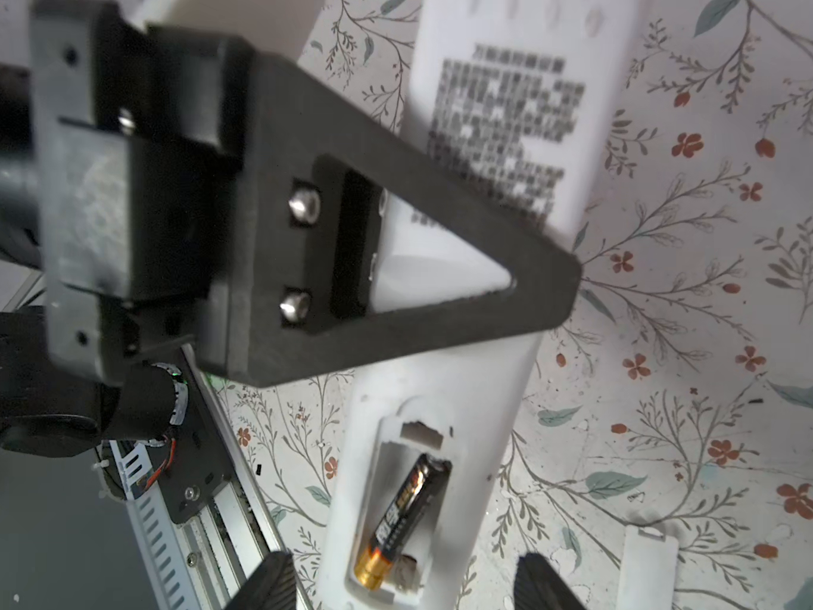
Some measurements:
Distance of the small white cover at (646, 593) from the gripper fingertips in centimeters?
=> 18.6 cm
